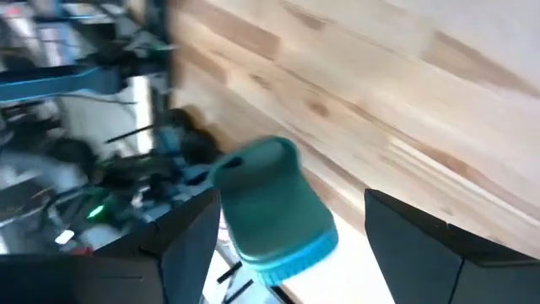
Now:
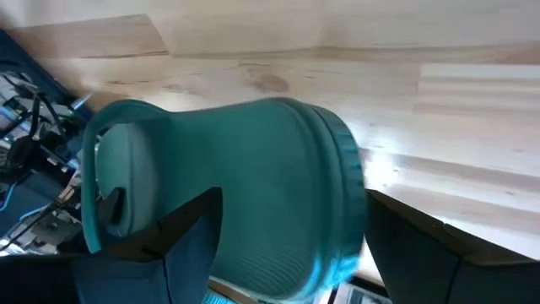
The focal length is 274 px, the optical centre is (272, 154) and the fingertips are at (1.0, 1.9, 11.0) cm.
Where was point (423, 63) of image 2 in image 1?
[394, 136]
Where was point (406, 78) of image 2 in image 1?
[383, 139]
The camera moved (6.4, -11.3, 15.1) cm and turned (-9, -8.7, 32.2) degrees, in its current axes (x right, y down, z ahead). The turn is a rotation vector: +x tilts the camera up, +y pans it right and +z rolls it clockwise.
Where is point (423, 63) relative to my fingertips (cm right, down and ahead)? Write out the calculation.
Same point in image 1: (394, 136)
Lens distortion: small
With the camera's turn undone = (394, 136) rotated by (9, 8.7, -32.2) degrees = (407, 8)
Parallax in y = 8 - 63 = -55 px
Pixels from centre = 8 - 154 = -146 px
Depth = (focal length * move down - pixels from centre * move ahead) / parallax = (274 * (-11.3) - (-146) * 15.1) / (-55) = (-3096.2 - (-2204.6)) / (-55) = -891.6 / (-55) = 16.2 cm
Right of the camera: about 9.1 cm
Down from the camera: about -5.4 cm
From the fingertips = (right, down, depth) - fingertips = (9.1, -5.4, 16.2) - (1.0, 1.9, 11.0) = (8.1, -7.3, 5.2) cm
If I closed now, would that point be between the fingertips? no
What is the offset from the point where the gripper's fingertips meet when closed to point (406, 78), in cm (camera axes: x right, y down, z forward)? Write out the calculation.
Same point in image 1: (383, 139)
Lens distortion: small
With the camera's turn undone = (383, 139) rotated by (9, 8.7, -32.2) degrees = (397, 18)
Parallax in y = 18 - 78 = -60 px
Pixels from centre = 18 - 154 = -136 px
Depth = (focal length * move down - pixels from centre * move ahead) / parallax = (274 * (-11.3) - (-136) * 15.1) / (-60) = (-3096.2 - (-2053.6)) / (-60) = -1042.6 / (-60) = 17.4 cm
Right of the camera = (x - centre x) * depth / focal length = (406 - 272) * 17.4 / 274 = 8.5 cm
Down from the camera = (y - centre y) * depth / focal length = (78 - 154) * 17.4 / 274 = -4.8 cm
From the fingertips = (right, down, depth) - fingertips = (8.5, -4.8, 17.4) - (1.0, 1.9, 11.0) = (7.5, -6.7, 6.4) cm
If I closed now, would that point be between the fingertips? no
